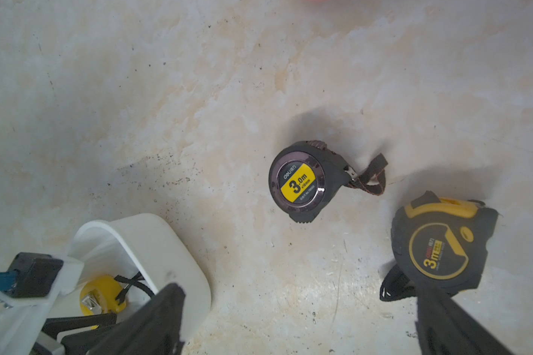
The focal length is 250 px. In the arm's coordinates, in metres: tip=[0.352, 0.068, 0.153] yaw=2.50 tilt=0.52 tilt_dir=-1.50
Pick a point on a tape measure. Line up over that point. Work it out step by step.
Tape measure: pixel (443, 230)
Where the gripper would land: (358, 192)
Gap right in the picture ~ 0.063 m
Gap up in the picture ~ -0.011 m
Picture right, in the arm's axes = (cos(yaw), sin(yaw)) = (cos(2.50), sin(2.50)) = (-0.801, 0.598)
Picture up, in the arm's axes = (-sin(yaw), cos(yaw)) = (-0.598, -0.801)
Move = gap right * picture right + gap up * picture up = 0.063 * (-0.801, 0.598) + (-0.011) * (-0.598, -0.801) = (-0.044, 0.046) m
Target = tip + move = (0.352, 0.068) + (-0.044, 0.046) = (0.308, 0.114) m
Distance to move = sqrt((-0.044)**2 + 0.046**2) = 0.064 m
Lined up before the move (within 0.02 m)? 0.064 >= 0.02, so no
